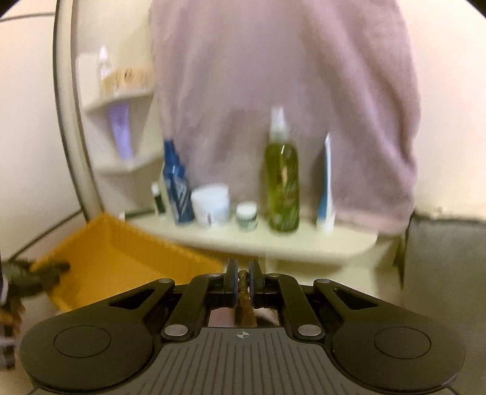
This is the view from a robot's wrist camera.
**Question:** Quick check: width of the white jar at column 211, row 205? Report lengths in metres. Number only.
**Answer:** 0.061

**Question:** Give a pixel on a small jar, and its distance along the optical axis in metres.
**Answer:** column 247, row 216, 0.357 m

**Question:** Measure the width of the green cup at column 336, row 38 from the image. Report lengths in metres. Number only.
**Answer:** Green cup not found

